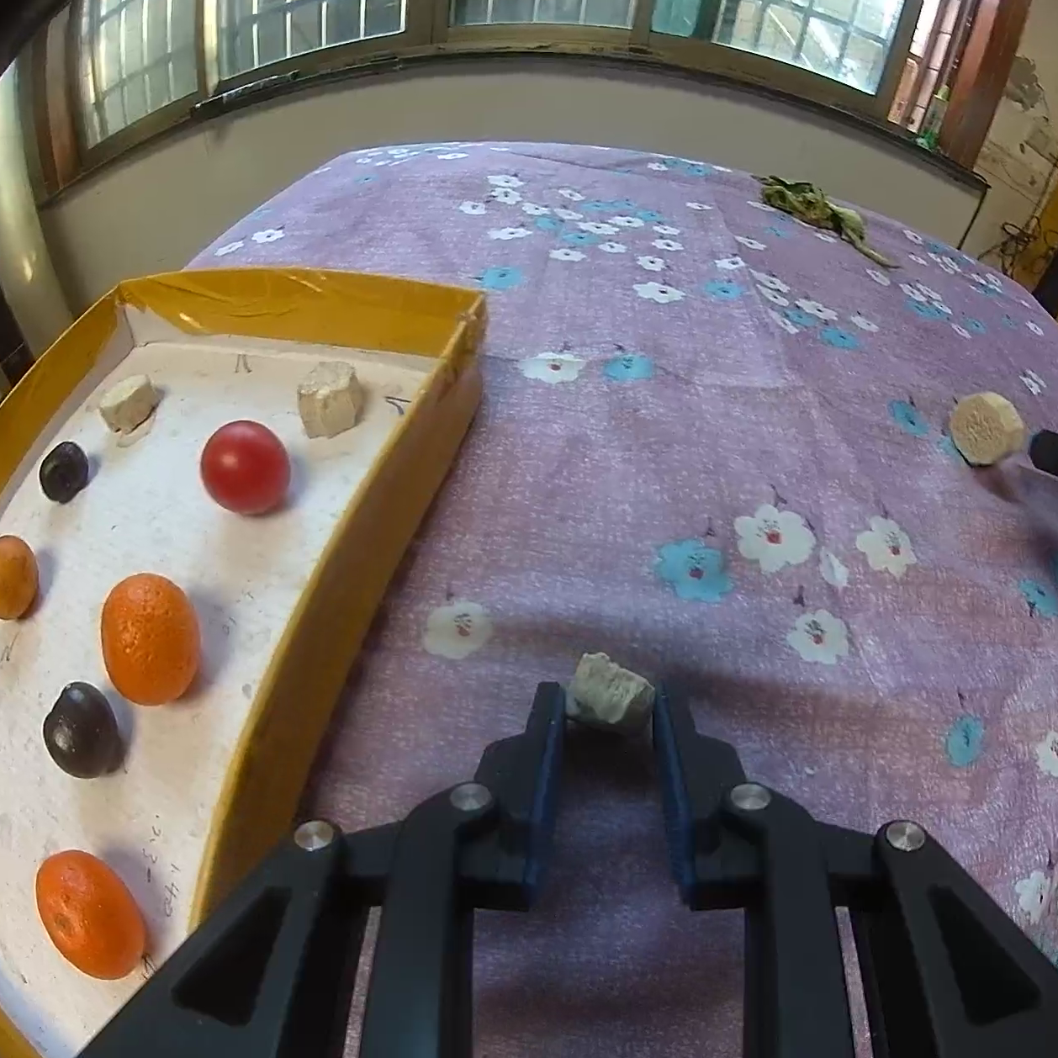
Which is at a greater distance from the camera, the small rough beige chunk or the yellow-walled tray?
Answer:
The yellow-walled tray.
gripper aperture needed for the small rough beige chunk?
Answer:
About 0.8 inches.
